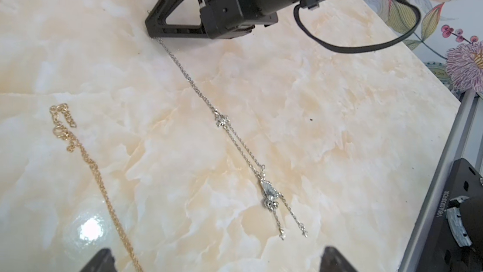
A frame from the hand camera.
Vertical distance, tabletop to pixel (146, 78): 0 cm.
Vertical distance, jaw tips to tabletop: 10 cm.
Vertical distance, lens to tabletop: 20 cm.
